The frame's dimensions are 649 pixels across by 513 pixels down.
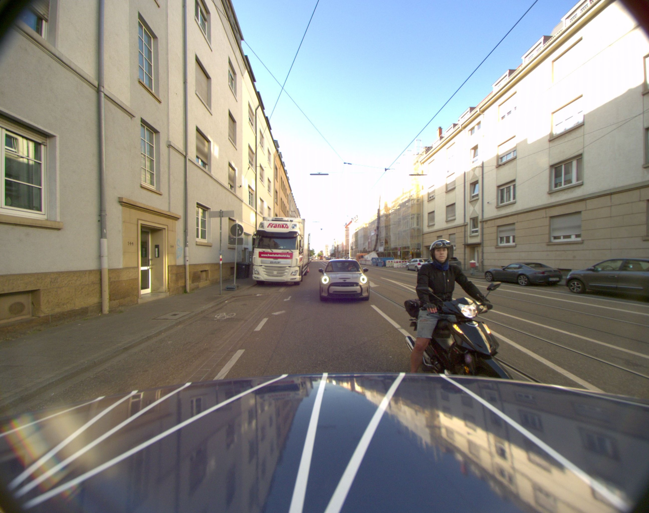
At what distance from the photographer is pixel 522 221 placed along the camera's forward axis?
53.2 ft

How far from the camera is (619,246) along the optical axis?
436 inches

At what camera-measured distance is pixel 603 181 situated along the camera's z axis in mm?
11705

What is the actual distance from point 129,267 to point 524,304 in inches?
492

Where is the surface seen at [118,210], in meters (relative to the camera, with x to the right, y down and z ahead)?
(-5.50, -1.28, 6.04)

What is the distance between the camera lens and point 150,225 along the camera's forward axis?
724 centimetres

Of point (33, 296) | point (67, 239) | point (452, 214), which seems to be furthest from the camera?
point (452, 214)

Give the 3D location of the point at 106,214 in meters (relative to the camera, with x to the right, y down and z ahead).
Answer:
(-5.52, -1.11, 5.72)

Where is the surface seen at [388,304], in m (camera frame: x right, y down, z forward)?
(2.15, 1.55, 7.77)

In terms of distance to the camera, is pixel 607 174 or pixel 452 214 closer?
pixel 607 174

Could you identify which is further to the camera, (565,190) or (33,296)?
(565,190)

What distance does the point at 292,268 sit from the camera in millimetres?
11501

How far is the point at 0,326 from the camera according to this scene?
3899mm

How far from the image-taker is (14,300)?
156 inches

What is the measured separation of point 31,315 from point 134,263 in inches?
99.1

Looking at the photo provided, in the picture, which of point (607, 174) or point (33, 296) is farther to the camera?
point (607, 174)

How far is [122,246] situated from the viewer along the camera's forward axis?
619 cm

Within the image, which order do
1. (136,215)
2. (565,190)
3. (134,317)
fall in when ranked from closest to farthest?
1. (134,317)
2. (136,215)
3. (565,190)

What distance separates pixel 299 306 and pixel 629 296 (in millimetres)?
11564

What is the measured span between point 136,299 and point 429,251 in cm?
3111

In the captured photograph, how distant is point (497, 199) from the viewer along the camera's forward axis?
18.5 meters

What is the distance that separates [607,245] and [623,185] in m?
2.91

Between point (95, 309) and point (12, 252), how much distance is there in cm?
197
